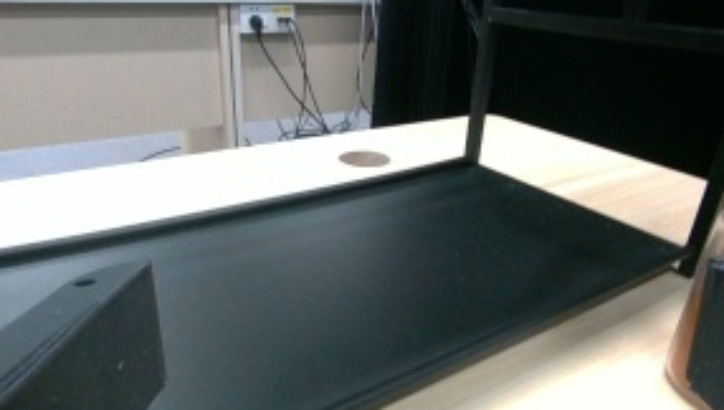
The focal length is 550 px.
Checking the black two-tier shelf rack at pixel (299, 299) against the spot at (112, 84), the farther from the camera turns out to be the spot at (112, 84).
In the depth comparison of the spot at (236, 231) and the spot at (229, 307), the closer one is the spot at (229, 307).
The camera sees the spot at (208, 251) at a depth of 30.3 centimeters.
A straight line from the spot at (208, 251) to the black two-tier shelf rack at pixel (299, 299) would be 6.9 centimeters long.
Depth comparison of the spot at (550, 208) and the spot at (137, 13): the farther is the spot at (137, 13).
